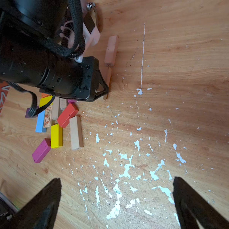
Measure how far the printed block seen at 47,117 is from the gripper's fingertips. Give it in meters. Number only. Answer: 0.352
